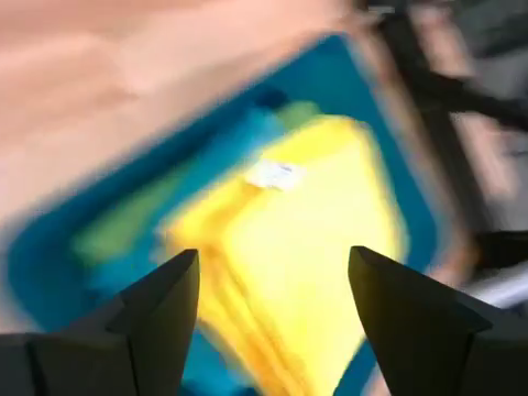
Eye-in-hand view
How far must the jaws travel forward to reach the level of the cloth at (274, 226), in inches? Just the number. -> 2
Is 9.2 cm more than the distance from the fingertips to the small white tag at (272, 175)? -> yes
